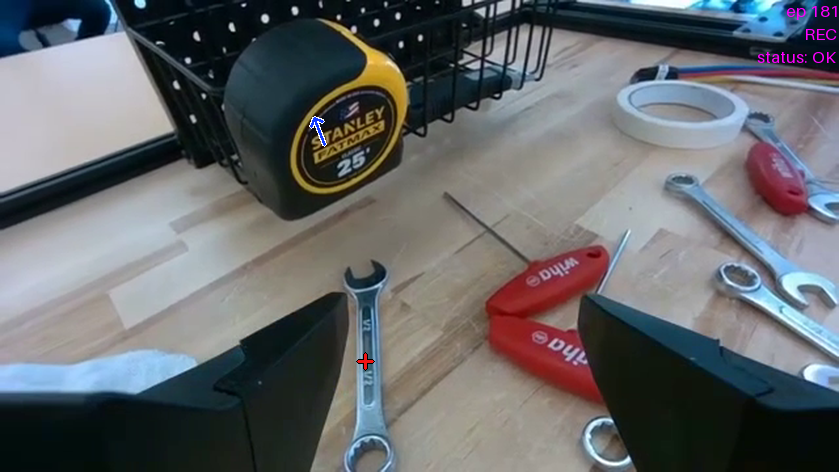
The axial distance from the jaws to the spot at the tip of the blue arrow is 89 millimetres.
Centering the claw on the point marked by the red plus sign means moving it 40 millimetres left and 74 millimetres down.
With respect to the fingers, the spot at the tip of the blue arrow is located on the left.
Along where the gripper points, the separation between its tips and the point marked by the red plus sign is 83 millimetres.
